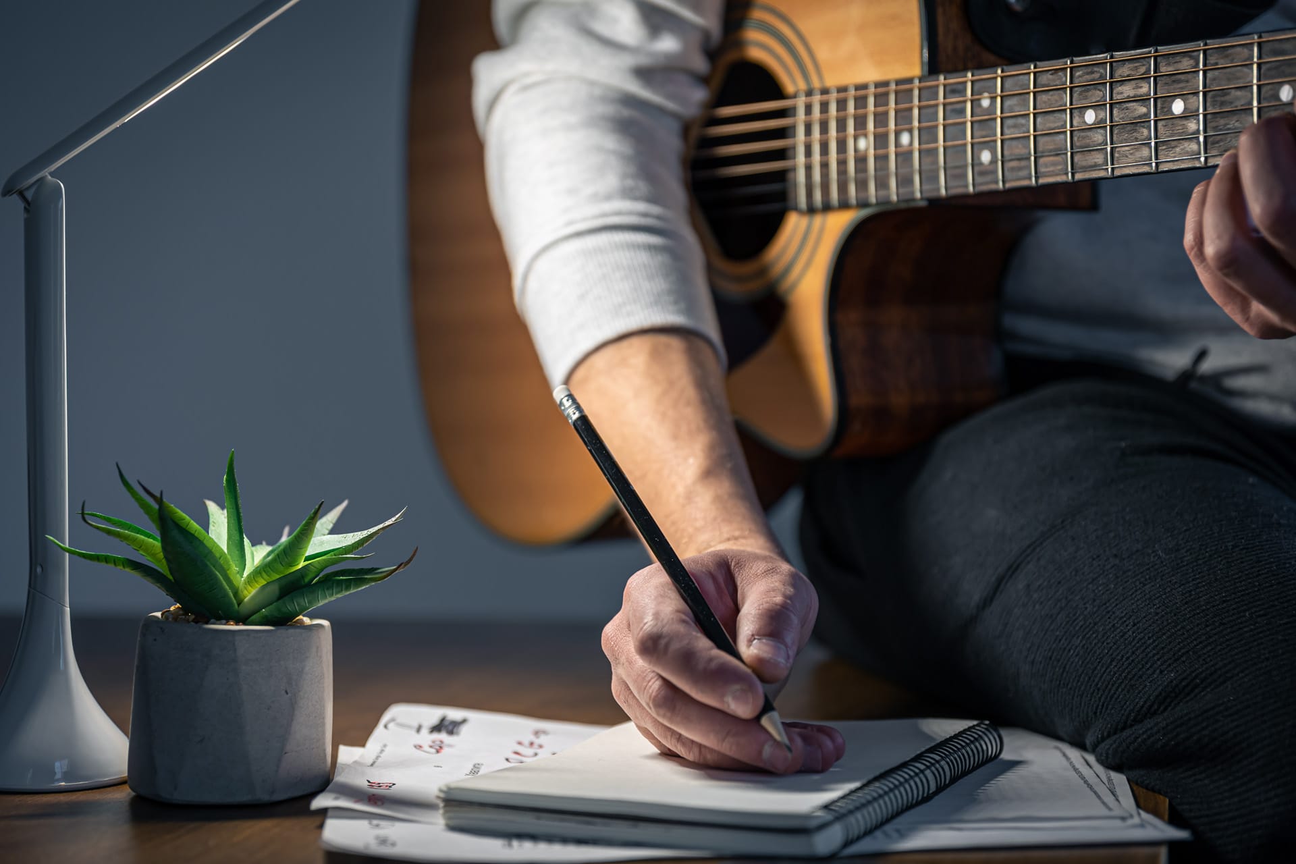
Measured from the camera, the black pencil is 29.7 inches away.
The camera's distance to the concrete geometric pot comes out to 29.6 inches.
Seen from the camera, of pixel [1172, 349] and pixel [1236, 241] the further one is pixel [1172, 349].
The estimated depth of pixel [686, 458] from the camera is 37.7 inches.
The camera is separated from pixel [1289, 472] by 38.3 inches.
